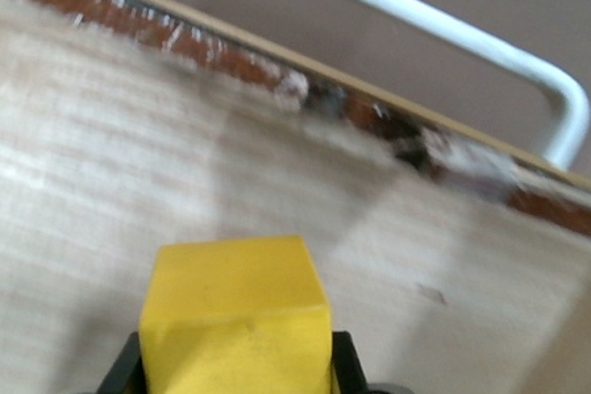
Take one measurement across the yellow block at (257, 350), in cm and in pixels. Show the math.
Real span ≈ 4.9 cm
Edge pixels: (143, 362), (330, 344)
Span in the image = √((330 - 143)² + (362 - 344)²) = 188 px
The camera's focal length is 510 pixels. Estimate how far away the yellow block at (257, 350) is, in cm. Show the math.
Distance = focal length × real span / span in the image = 510 × 4.9 / 188 = 13.3 cm
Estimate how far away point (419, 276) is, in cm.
22.8
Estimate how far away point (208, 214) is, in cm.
21.1
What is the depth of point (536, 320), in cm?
24.0
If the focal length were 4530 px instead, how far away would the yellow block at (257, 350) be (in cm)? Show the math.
Distance = focal length × real span / span in the image = 4530 × 4.9 / 188 = 118.1 cm
